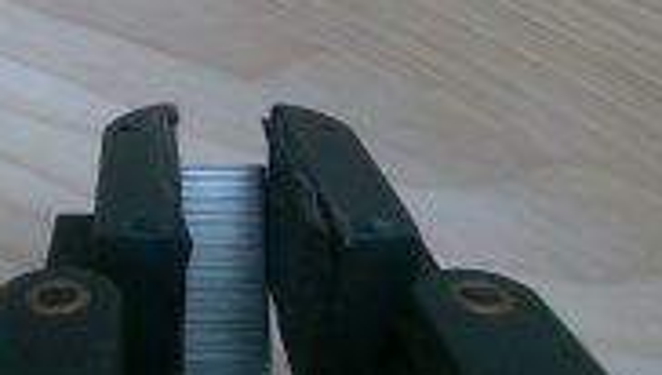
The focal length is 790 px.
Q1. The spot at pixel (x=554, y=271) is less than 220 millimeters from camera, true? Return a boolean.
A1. True

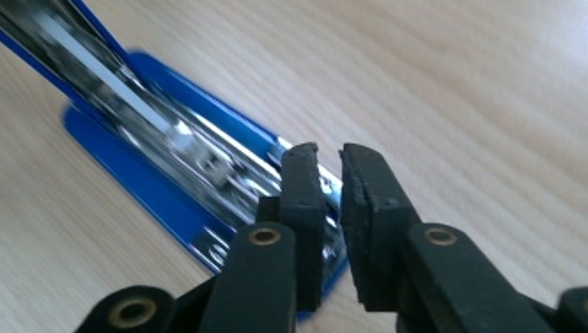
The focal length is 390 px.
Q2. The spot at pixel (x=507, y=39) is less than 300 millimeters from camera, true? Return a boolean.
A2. True

